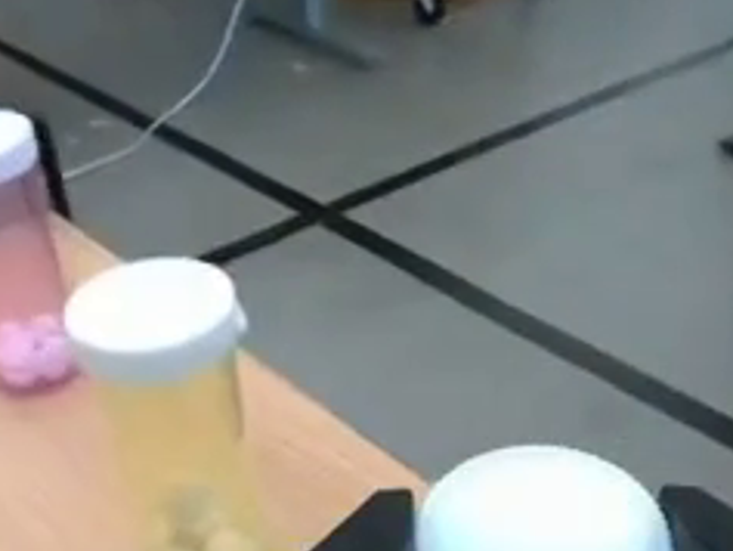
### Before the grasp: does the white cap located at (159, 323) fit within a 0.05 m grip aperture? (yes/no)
Yes.

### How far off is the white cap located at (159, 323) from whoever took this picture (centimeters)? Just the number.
15.3

